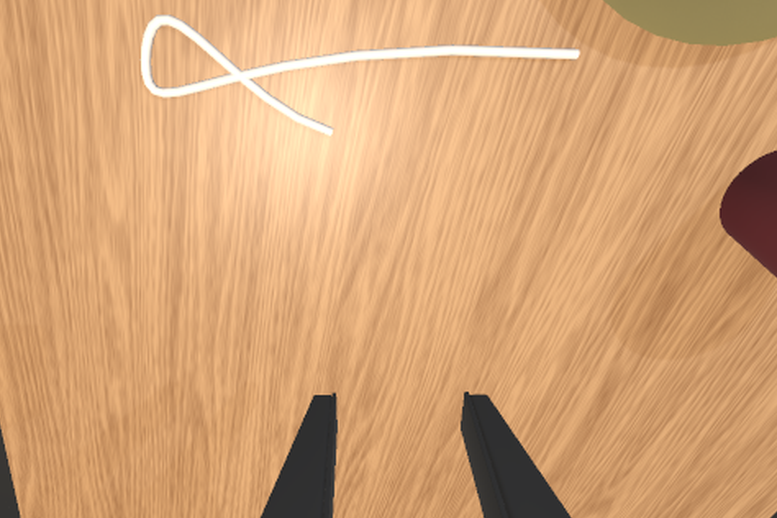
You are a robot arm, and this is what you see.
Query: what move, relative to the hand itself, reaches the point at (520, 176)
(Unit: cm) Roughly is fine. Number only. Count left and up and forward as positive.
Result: [-7, 2, 13]
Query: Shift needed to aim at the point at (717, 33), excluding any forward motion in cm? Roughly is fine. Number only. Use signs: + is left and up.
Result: [-13, 9]
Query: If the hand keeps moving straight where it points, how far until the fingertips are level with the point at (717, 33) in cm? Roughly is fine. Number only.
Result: 11
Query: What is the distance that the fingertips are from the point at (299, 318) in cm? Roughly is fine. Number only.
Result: 16
